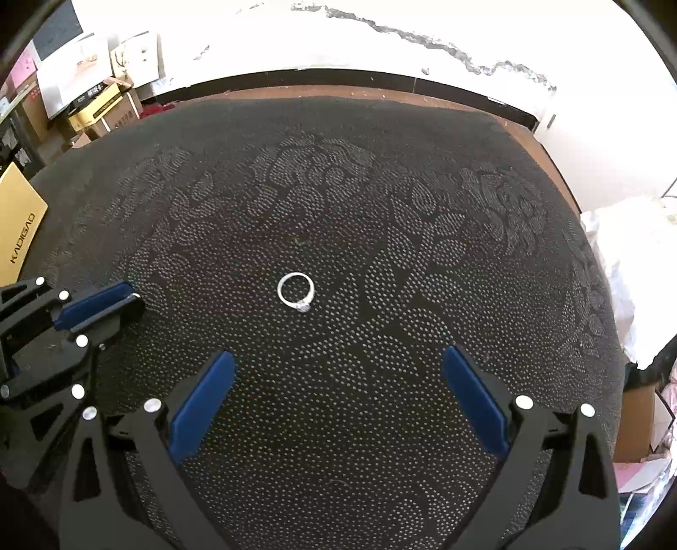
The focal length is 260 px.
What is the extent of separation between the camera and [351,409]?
111 mm

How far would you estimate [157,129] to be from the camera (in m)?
0.217

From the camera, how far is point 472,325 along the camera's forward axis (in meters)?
0.130

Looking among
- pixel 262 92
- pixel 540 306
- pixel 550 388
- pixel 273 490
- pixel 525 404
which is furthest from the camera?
pixel 262 92

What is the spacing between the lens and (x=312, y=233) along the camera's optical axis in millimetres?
153

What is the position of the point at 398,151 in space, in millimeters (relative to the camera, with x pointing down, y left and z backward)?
(-103, -47, -192)

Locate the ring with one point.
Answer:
[296,291]

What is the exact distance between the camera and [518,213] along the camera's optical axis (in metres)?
0.171

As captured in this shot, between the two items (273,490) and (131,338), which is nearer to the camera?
(273,490)

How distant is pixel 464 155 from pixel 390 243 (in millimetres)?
130

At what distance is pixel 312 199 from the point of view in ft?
0.540

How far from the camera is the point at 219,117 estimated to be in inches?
8.55

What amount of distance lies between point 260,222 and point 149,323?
95 millimetres

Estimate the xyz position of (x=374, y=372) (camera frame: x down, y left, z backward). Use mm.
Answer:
(46, -16, -119)

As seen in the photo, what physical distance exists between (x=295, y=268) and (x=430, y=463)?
126mm

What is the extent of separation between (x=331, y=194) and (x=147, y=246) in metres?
0.137

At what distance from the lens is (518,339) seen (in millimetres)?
126

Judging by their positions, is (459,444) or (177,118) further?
(177,118)
